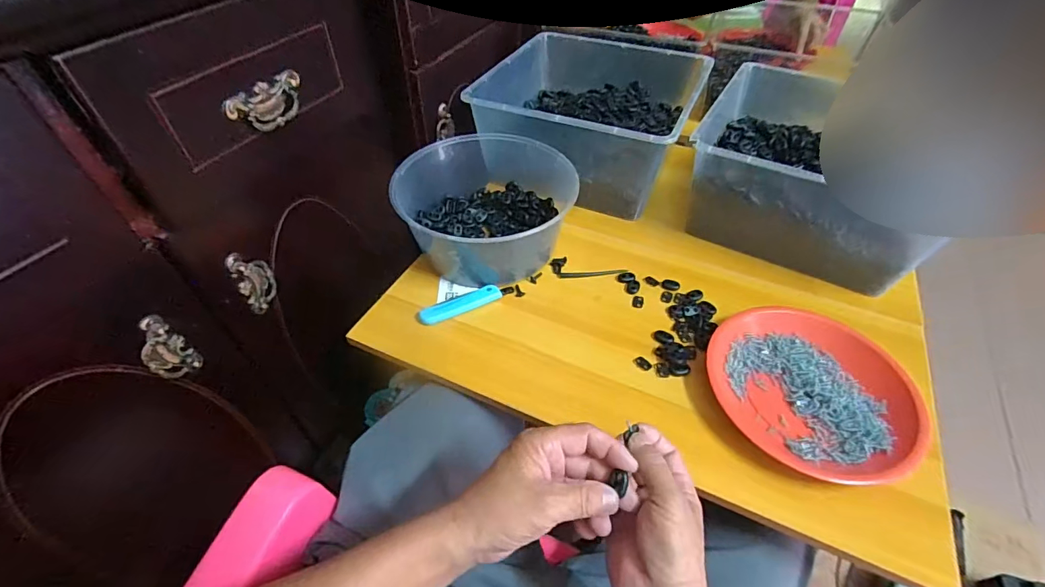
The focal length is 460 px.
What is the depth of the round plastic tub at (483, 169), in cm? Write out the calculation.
Edges: (388, 195), (578, 195)
Actual size across the view ≈ 25.2 cm
Size in the image = 578 - 388 = 190 px
Distance = focal length × actual size / size in the image = 460 × 25.2 / 190 = 61.0 cm
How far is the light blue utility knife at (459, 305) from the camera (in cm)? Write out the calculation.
Edges: (419, 322), (513, 287)
Actual size across the view ≈ 12.1 cm
Size in the image = √((513 - 419)² + (322 - 287)²) = 100 px
Distance = focal length × actual size / size in the image = 460 × 12.1 / 100 = 55.7 cm
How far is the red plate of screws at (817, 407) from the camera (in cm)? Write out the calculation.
Edges: (714, 332), (921, 461)
Actual size across the view ≈ 24.6 cm
Size in the image = √((921 - 714)² + (461 - 332)²) = 244 px
Distance = focal length × actual size / size in the image = 460 × 24.6 / 244 = 46.4 cm
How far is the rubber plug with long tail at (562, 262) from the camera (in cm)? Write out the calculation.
Edges: (551, 270), (628, 271)
Actual size across the view ≈ 10.0 cm
Size in the image = √((628 - 551)² + (271 - 270)²) = 77 px
Distance = focal length × actual size / size in the image = 460 × 10.0 / 77 = 59.7 cm
